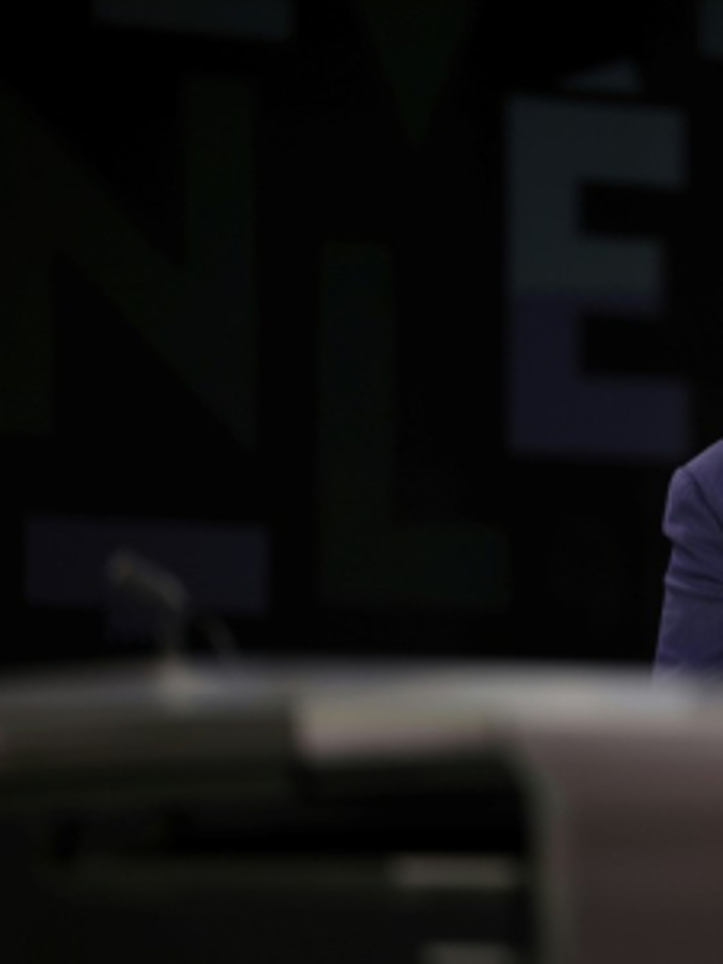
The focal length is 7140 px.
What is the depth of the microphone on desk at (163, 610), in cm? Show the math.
Endpoints: (118, 549), (224, 657)
Real size ≈ 10.5 cm
Size in the image = sqrt((224 - 118)^2 + (657 - 549)^2) = 151 px
Depth = focal length * real size / size in the image = 7140 * 10.5 / 151 = 496.5 cm
